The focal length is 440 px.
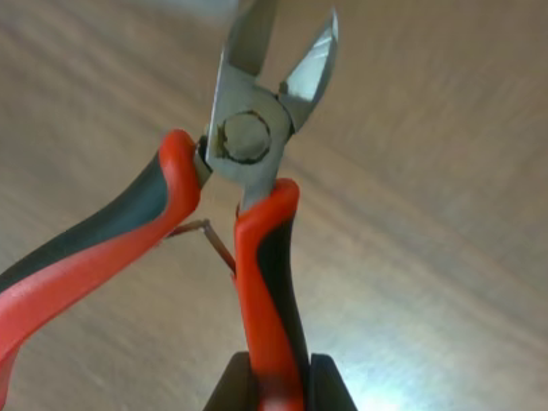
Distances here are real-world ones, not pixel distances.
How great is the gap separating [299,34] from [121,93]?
0.086 m

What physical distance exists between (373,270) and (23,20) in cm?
20.0

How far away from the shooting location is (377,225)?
20.9 cm

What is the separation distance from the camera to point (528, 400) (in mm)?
223

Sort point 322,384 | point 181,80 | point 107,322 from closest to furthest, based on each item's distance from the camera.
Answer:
point 322,384
point 181,80
point 107,322

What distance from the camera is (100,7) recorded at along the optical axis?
19.7 centimetres

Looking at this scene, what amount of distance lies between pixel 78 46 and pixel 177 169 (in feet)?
0.510

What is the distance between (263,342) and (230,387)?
10mm

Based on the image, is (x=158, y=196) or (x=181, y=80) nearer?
(x=158, y=196)

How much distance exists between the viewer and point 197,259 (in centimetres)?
21.6

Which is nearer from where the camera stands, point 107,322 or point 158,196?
point 158,196

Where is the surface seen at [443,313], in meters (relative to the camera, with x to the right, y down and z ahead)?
(0.085, 0.054, 0.216)

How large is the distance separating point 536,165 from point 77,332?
0.241 meters

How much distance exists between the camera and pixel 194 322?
22.2 cm

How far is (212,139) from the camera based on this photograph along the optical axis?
77mm

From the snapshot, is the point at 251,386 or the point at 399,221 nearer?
the point at 251,386

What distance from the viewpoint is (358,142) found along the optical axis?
0.667 ft

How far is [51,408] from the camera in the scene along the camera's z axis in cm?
23.5

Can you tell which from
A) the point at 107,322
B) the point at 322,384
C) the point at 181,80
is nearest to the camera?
the point at 322,384

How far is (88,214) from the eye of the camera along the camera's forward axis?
21.4cm

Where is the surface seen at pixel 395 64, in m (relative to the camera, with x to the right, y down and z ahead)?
(0.055, -0.064, 0.197)

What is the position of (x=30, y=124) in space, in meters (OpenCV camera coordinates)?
(-0.116, -0.038, 0.208)
